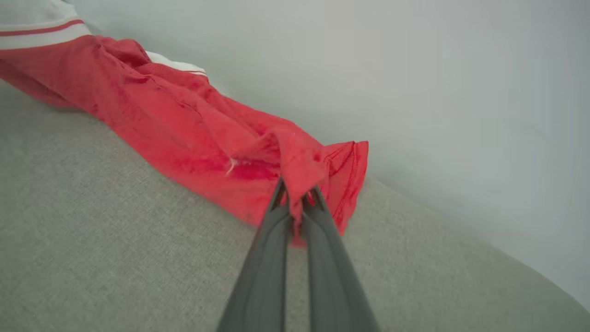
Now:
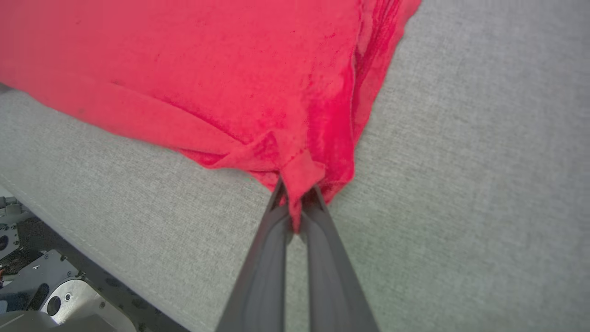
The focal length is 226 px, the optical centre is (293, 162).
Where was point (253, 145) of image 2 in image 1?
moved
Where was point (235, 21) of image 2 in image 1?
out of view
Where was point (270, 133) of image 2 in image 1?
moved
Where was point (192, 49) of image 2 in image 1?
out of view
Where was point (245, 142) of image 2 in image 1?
moved
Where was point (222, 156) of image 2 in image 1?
moved
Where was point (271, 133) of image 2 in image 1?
moved
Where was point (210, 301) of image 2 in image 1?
out of view
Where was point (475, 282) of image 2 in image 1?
out of view
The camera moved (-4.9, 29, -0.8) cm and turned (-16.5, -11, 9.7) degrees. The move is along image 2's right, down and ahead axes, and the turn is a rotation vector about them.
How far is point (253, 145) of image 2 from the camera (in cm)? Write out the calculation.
Same point in image 1: it moved, so can't triangulate
Estimated depth ≈ 12.1 cm
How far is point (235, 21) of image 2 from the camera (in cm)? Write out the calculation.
Same point in image 1: out of view, so can't triangulate
Estimated depth ≈ 15.2 cm
